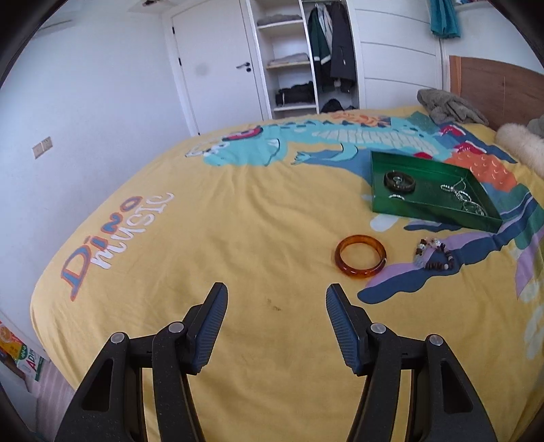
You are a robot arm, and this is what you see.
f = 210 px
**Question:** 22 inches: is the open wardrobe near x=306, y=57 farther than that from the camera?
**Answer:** Yes

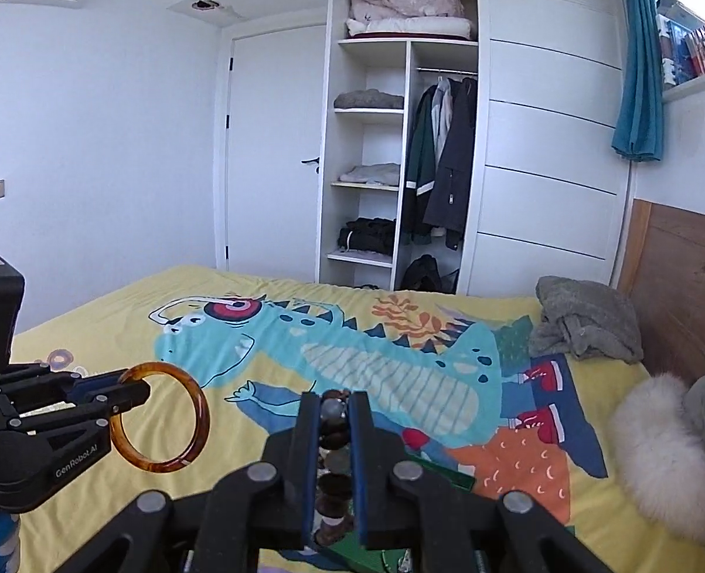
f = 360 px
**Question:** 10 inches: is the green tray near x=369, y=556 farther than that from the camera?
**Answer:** Yes

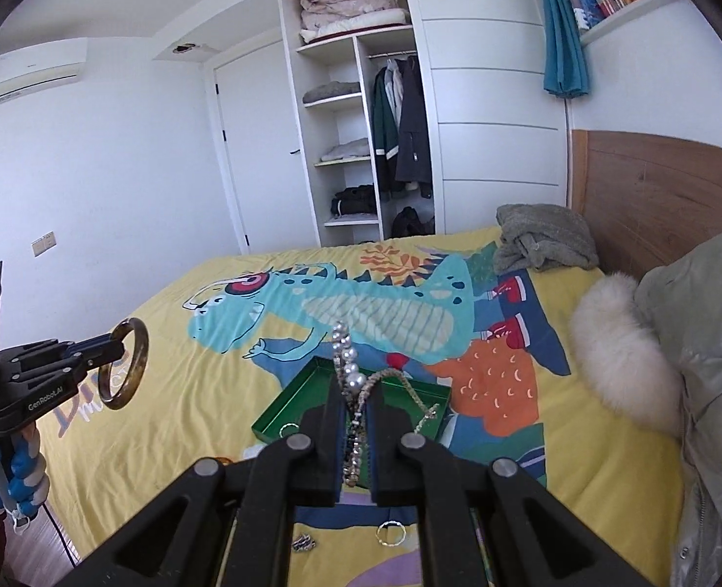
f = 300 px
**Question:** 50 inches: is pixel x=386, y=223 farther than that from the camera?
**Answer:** Yes

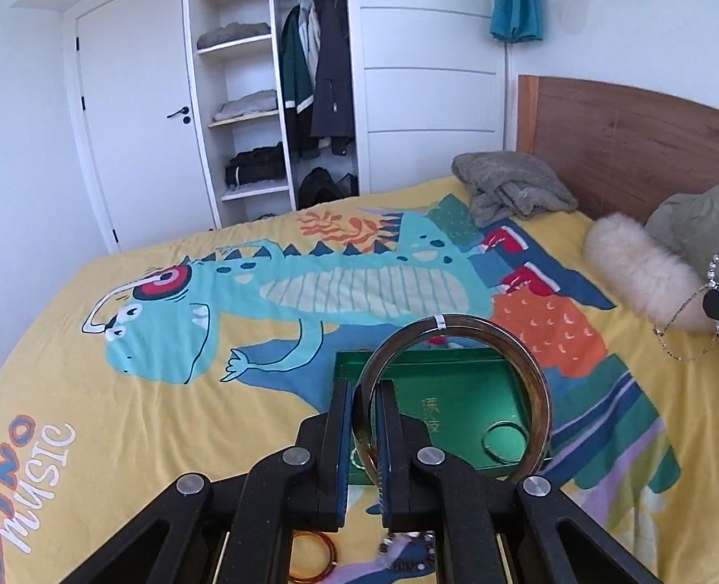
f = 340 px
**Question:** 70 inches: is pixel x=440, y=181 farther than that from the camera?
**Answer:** No

